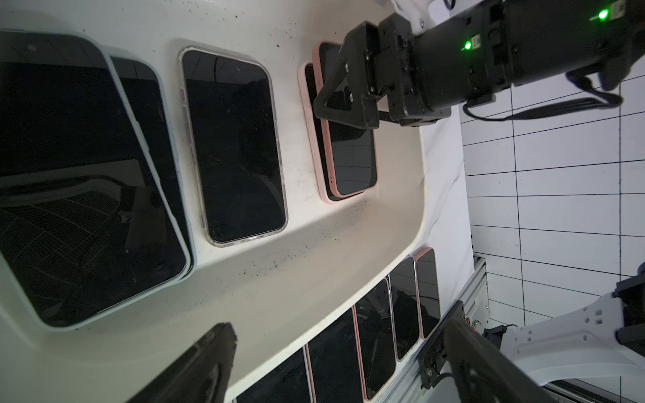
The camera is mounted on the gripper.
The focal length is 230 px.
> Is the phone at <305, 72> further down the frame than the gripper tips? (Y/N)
N.
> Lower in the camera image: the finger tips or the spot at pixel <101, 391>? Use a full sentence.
In the camera image, the spot at pixel <101, 391> appears lower than the finger tips.
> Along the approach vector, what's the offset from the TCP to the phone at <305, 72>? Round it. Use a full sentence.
Depth-wise, along the approach, the phone at <305, 72> lies in front of the fingers by 22 centimetres.
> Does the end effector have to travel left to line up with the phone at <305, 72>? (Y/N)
Y
